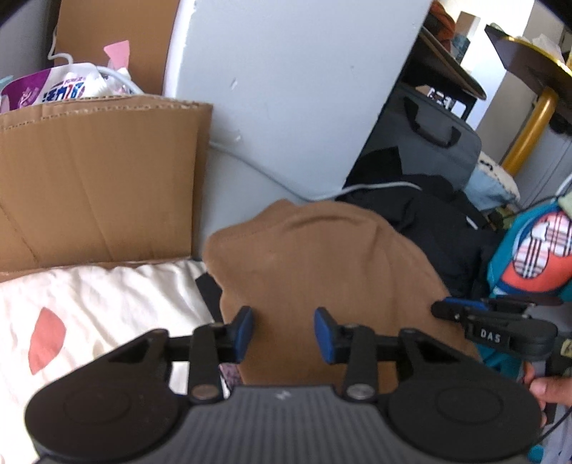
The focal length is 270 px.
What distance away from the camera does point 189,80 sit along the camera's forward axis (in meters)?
0.20

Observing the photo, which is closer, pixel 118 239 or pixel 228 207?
pixel 118 239

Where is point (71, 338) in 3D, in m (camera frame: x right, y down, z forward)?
(-0.201, 0.084, 0.181)

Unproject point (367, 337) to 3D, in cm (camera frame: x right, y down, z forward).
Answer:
(3.1, 3.1, 8.8)

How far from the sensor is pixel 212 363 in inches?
2.77

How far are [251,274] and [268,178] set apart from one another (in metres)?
0.13

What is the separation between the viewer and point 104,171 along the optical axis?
167mm

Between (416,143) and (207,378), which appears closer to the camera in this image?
(207,378)

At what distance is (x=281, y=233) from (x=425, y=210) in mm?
268

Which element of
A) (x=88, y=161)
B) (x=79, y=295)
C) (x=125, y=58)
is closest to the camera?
(x=88, y=161)

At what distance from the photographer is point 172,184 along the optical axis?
0.21 m

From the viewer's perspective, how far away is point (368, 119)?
0.25 metres

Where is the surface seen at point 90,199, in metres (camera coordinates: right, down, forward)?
(-0.164, -0.044, 0.179)

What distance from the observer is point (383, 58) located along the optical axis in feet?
0.65

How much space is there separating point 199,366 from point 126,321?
0.624 ft

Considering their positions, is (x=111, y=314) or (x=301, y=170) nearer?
(x=111, y=314)

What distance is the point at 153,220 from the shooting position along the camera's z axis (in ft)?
0.75

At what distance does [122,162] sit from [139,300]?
0.13m

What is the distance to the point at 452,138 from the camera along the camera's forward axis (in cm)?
43.3

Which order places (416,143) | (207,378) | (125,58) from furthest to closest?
(416,143), (125,58), (207,378)

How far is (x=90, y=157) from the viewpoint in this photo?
151mm

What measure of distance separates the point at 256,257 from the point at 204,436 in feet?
0.54

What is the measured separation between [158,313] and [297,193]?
202 mm
